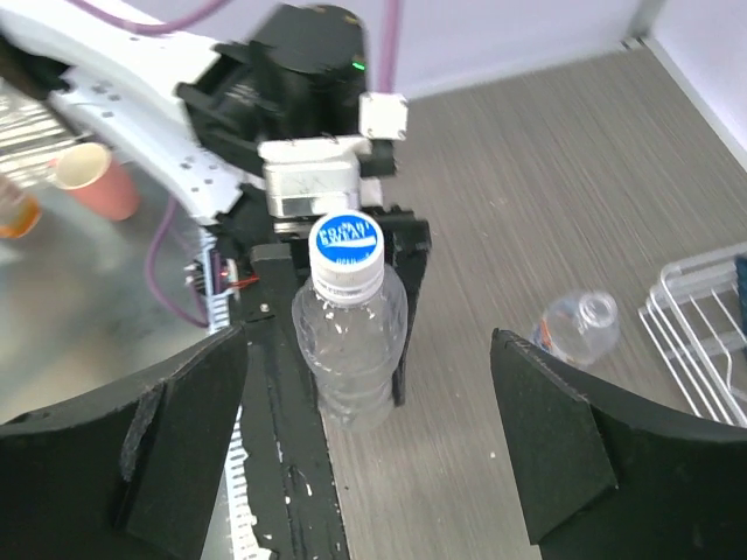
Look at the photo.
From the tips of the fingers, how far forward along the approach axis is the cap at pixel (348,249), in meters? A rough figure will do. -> 0.04
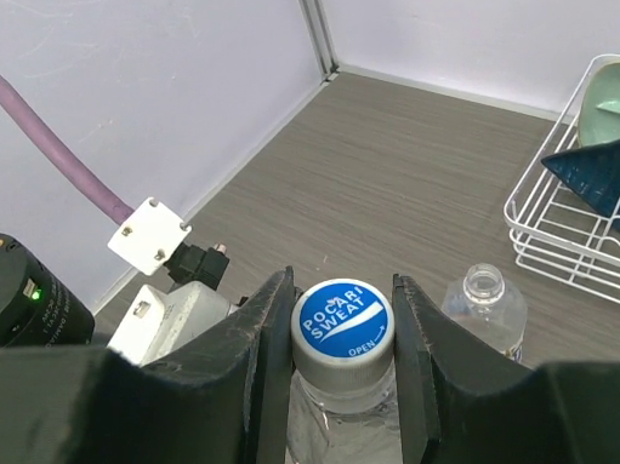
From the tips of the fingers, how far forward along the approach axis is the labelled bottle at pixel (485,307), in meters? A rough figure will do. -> 0.11
